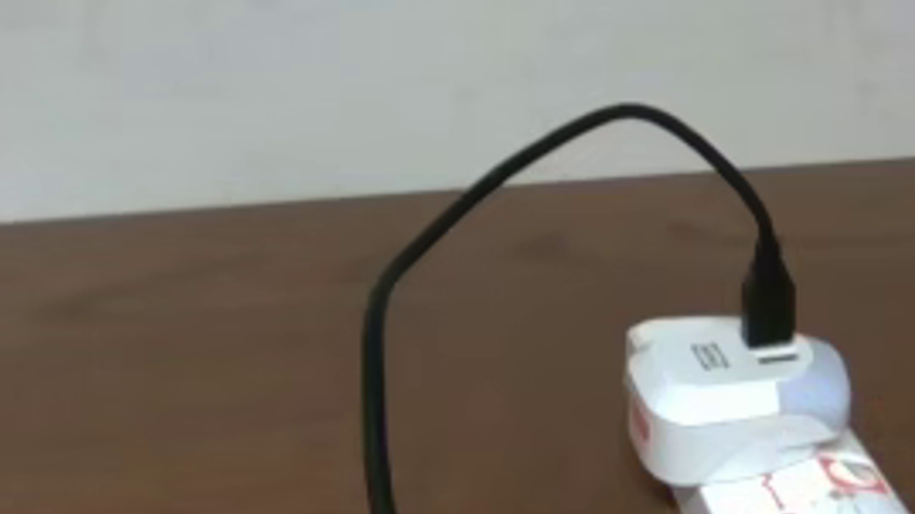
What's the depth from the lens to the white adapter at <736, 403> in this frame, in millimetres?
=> 343mm
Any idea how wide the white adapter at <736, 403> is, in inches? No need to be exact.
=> 3in
